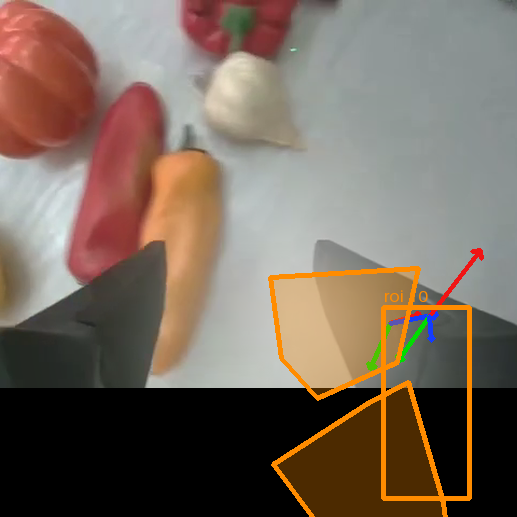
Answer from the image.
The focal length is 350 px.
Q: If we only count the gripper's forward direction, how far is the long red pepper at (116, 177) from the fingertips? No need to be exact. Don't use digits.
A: eight centimetres
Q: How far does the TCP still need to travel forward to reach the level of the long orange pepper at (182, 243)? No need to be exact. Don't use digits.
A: six centimetres
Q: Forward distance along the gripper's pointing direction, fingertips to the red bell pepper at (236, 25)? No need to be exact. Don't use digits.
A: eleven centimetres
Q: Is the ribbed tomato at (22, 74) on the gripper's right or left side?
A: left
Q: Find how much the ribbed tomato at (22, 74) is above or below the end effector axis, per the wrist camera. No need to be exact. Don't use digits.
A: five centimetres up
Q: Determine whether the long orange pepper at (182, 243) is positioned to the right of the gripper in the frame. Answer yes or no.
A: no
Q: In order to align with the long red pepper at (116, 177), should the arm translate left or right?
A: left
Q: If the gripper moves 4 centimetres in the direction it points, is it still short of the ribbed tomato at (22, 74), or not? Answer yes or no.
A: yes
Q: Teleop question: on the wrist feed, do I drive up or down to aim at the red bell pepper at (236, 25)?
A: up
